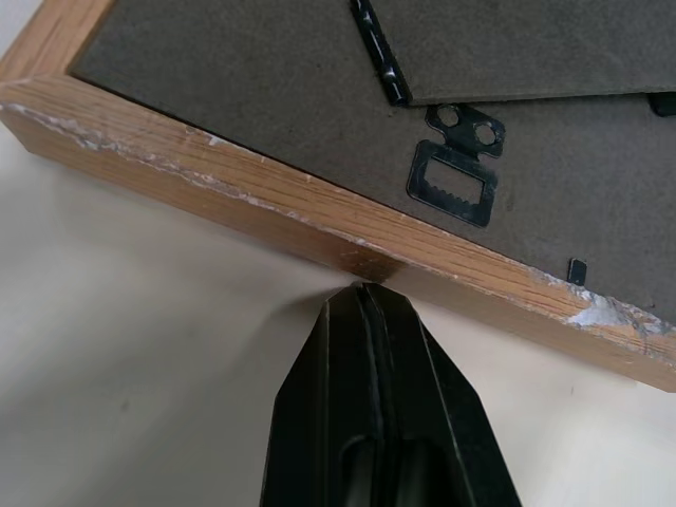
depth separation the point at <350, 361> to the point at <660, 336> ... 33 millimetres
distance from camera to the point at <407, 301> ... 74 millimetres
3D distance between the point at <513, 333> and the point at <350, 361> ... 57 millimetres
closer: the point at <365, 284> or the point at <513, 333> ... the point at <365, 284>
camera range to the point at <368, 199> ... 86 millimetres
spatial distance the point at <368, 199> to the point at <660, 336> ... 79 millimetres
